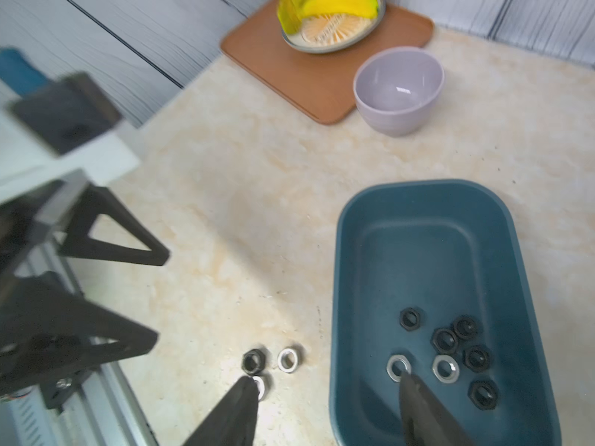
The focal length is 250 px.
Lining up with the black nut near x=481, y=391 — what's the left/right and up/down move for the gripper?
right: 14.0 cm; down: 13.5 cm
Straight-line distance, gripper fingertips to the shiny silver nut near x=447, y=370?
20.3 cm
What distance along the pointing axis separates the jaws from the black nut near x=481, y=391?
8.7 cm
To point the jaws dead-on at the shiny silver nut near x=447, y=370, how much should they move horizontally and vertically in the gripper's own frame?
right: 11.4 cm; down: 13.1 cm
